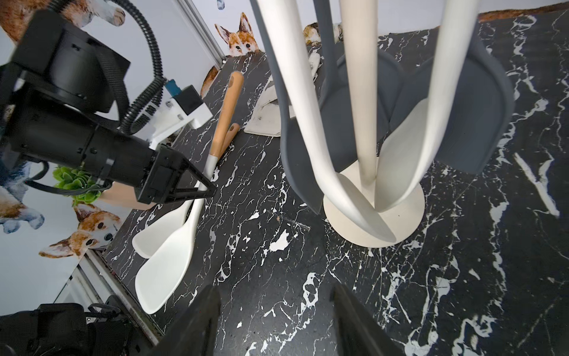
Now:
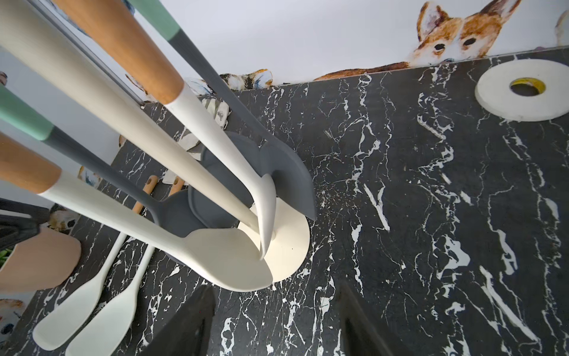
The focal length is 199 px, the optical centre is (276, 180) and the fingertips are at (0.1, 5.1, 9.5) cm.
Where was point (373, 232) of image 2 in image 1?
[528, 214]
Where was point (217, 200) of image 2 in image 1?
[362, 127]
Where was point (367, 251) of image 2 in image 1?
[516, 236]
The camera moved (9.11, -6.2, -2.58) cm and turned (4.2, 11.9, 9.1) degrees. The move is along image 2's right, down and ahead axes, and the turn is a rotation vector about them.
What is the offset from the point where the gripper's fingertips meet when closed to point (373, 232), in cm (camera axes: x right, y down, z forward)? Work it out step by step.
Same point in image 1: (528, 214)
Lens distortion: small
Corrected for the turn = (528, 214) rotated by (-4.2, -11.9, -9.1) degrees = (446, 191)
Shift in x = 446 - 373 = 73 px
Pixels from centre = 446 - 276 = 170 px
Depth = (focal length * move right - pixels from centre * move ahead) / shift = (199 * 9.11 - 170 * (-2.58)) / 73 = (1812.89 - (-438.6)) / 73 = 2251.49 / 73 = 30.8 cm
Right of the camera: about 15.1 cm
Down from the camera: about 7.5 cm
From the fingertips = (right, down, depth) - fingertips = (15.1, 7.5, 30.8) - (0.1, 5.1, 9.5) = (15.0, 2.4, 21.3) cm
Between the fingers? no
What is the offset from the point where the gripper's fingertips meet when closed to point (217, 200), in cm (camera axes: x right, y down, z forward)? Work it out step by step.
Same point in image 1: (362, 127)
Lens distortion: small
Corrected for the turn = (362, 127) rotated by (-4.2, -11.9, -9.1) degrees = (308, 136)
Shift in x = 308 - 217 = 91 px
Pixels from centre = 308 - 276 = 32 px
Depth = (focal length * move right - pixels from centre * move ahead) / shift = (199 * 9.11 - 32 * (-2.58)) / 91 = (1812.89 - (-82.56)) / 91 = 1895.45 / 91 = 20.8 cm
Right of the camera: about -6.1 cm
Down from the camera: about 1.9 cm
From the fingertips = (right, down, depth) - fingertips = (-6.1, 1.9, 20.8) - (0.1, 5.1, 9.5) = (-6.2, -3.2, 11.3) cm
Between the fingers? no
